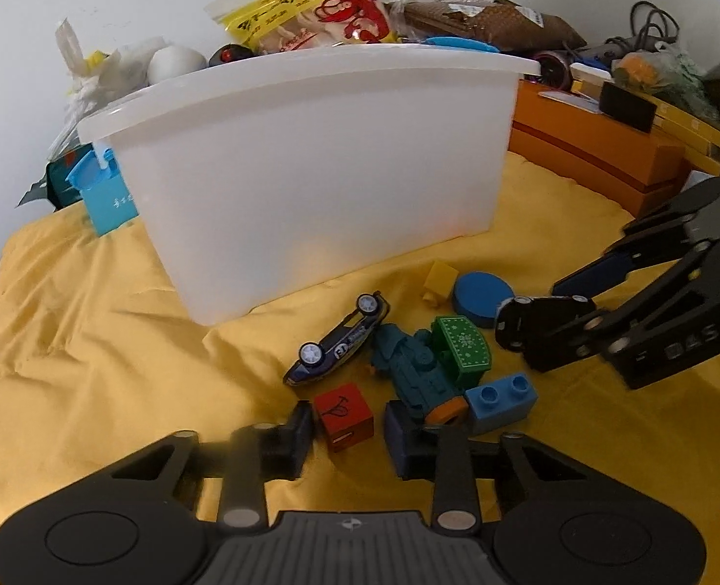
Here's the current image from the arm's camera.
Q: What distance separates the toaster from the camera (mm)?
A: no toaster in this image
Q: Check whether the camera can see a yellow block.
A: yes
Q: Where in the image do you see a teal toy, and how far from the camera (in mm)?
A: x=411, y=366, 163 millimeters
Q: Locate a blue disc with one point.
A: x=483, y=299
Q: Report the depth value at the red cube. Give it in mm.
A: about 144 millimeters
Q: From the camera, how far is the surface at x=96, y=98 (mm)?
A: about 368 millimeters
